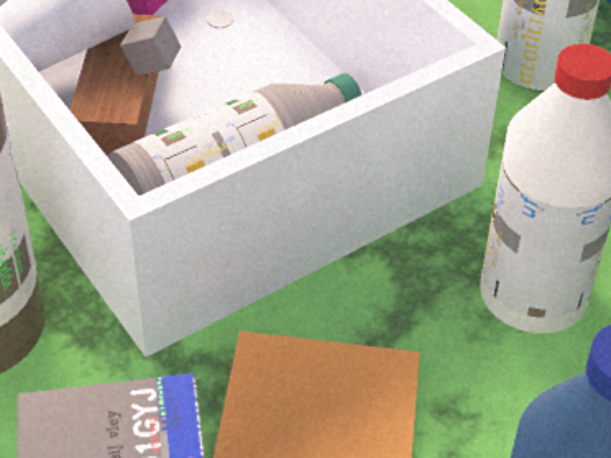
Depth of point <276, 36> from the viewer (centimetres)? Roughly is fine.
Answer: Along the camera's viewing axis, point <276, 36> is 95 cm out.
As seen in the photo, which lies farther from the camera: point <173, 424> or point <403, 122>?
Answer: Comparing how far point <173, 424> and point <403, 122> are from the camera, the farther is point <403, 122>.
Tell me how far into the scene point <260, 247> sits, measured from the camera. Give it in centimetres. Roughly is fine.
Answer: The camera's distance to point <260, 247> comes out to 74 cm.
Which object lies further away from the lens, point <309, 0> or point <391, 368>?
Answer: Comparing point <391, 368> and point <309, 0>, the more distant object is point <309, 0>.
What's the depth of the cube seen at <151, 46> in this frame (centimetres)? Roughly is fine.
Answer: Seen from the camera, the cube seen at <151, 46> lies at a depth of 84 cm.
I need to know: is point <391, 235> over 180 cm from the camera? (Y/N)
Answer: N
